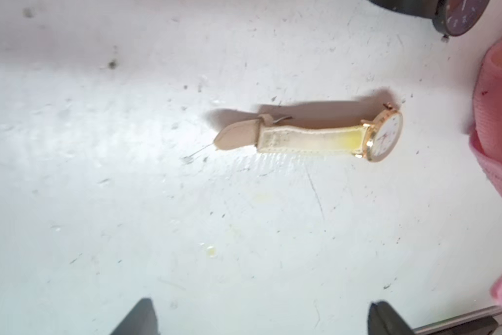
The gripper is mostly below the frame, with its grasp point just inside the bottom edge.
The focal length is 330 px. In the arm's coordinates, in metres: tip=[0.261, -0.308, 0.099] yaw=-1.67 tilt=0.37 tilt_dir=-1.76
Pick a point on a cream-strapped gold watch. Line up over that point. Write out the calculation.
Cream-strapped gold watch: pixel (370, 140)
Where the gripper would land: (197, 158)
Gap right in the image ≈ 0.096 m
Gap up in the image ≈ -0.004 m
Image right, in the arm's axes = (cos(yaw), sin(yaw)) = (cos(-1.67), sin(-1.67)) = (-0.099, -0.995)
Image up, in the arm's axes = (-sin(yaw), cos(yaw)) = (0.995, -0.099)
Move = gap right × image right + gap up × image up = 0.096 × (-0.099, -0.995) + (-0.004) × (0.995, -0.099) = (-0.013, -0.095) m
New position = tip + move = (0.261, -0.308) + (-0.013, -0.095) = (0.248, -0.403) m
Length of the move = √((-0.013)² + (-0.095)²) = 0.096 m
Lined up to begin with (within 0.02 m)? 0.096 ≥ 0.02, so no
